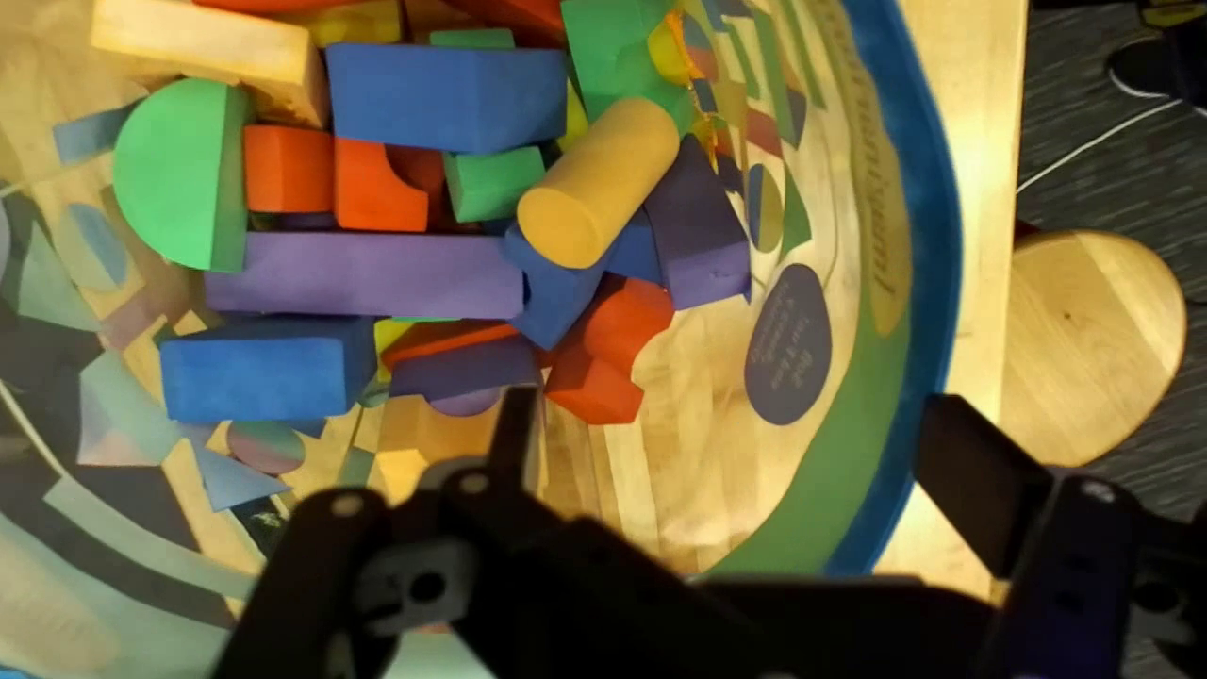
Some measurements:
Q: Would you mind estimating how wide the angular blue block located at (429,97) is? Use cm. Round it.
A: 4 cm.
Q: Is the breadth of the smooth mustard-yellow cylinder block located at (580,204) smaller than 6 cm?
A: Yes.
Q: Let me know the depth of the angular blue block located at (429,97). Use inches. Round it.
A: 11 in.
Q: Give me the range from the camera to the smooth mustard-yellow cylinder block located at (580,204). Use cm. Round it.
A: 26 cm.
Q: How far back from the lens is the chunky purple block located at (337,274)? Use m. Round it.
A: 0.32 m.
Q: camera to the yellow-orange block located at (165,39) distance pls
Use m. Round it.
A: 0.27 m.
